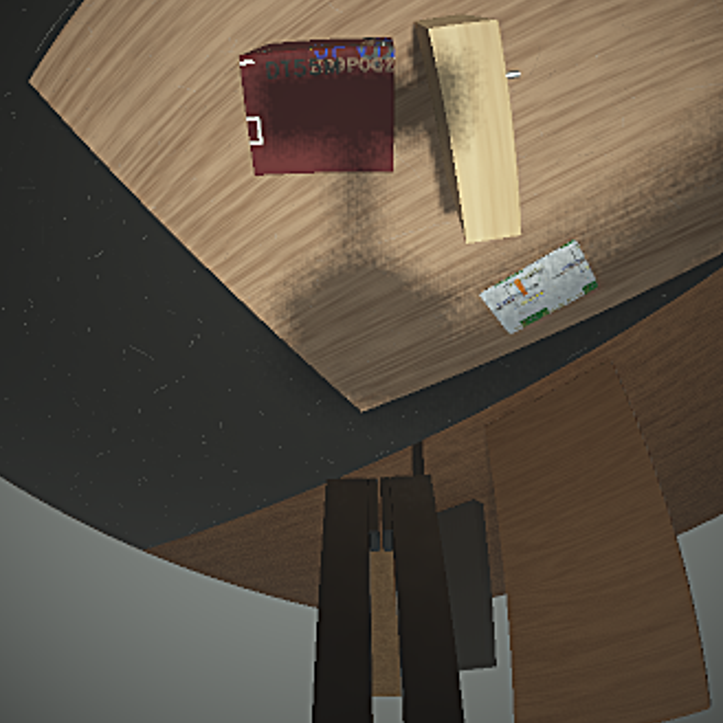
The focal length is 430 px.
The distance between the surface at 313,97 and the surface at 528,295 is 22.5 cm.
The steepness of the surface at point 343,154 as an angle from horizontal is 0 degrees.
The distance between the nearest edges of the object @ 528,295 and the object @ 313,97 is 13.8 cm.
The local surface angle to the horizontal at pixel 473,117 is 0 degrees.
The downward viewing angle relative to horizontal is 43 degrees.
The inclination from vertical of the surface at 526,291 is 90 degrees.
